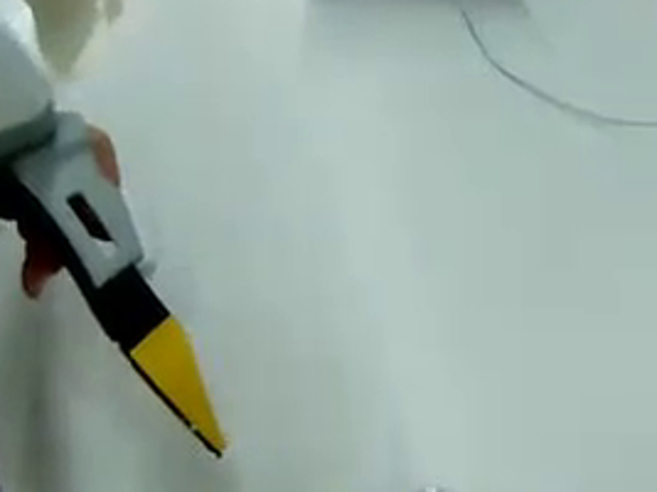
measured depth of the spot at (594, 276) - 0.279 m
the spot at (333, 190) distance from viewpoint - 0.324 m
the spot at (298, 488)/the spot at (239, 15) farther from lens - The spot at (239, 15)
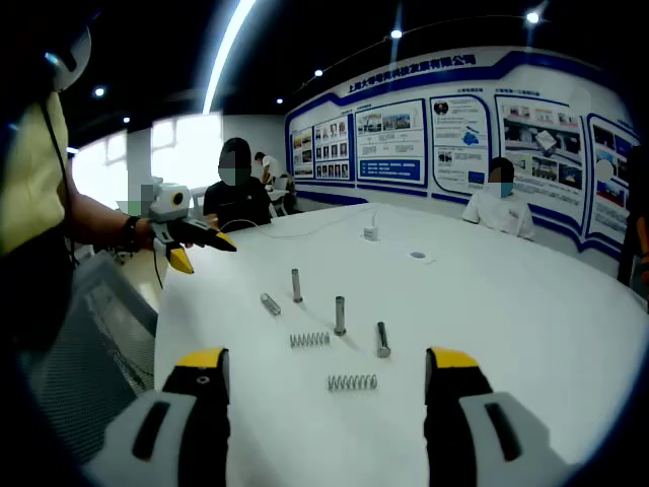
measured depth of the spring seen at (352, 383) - 0.203 m
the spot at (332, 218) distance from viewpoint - 0.936 m
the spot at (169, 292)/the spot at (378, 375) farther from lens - The spot at (169, 292)
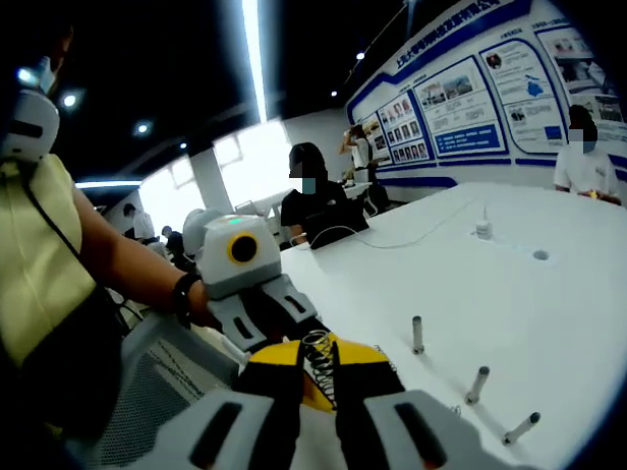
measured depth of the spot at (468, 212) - 0.582 m
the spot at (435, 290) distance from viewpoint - 0.324 m
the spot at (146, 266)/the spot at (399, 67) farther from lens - The spot at (399, 67)
